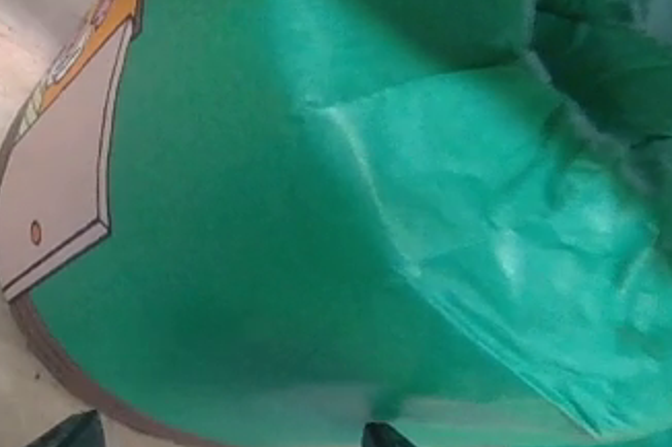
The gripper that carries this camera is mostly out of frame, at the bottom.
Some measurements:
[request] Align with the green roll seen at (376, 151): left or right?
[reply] Right!
